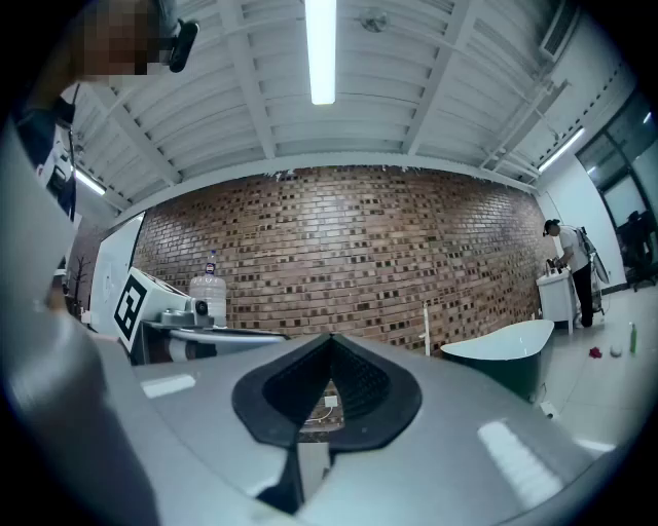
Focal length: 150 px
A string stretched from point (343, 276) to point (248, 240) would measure 86 centimeters.
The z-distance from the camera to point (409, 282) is 114 centimeters.
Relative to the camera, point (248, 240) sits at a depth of 122 centimeters.
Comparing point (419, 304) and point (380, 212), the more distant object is point (380, 212).
